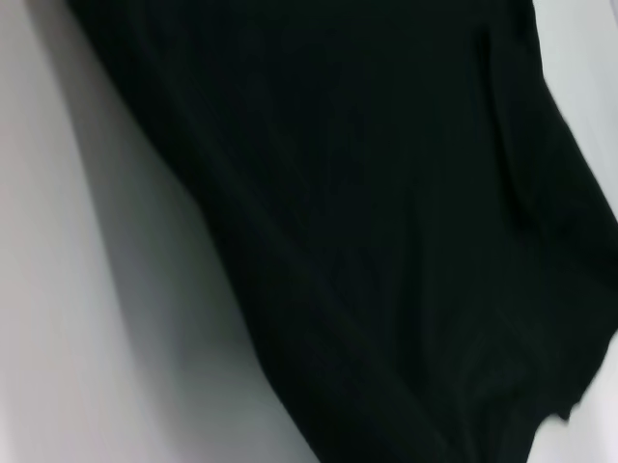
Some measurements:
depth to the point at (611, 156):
64.5 centimetres
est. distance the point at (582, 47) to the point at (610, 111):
8.2 centimetres
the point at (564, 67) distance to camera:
60.1 centimetres
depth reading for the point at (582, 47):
66.7 centimetres
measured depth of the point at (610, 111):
68.8 centimetres
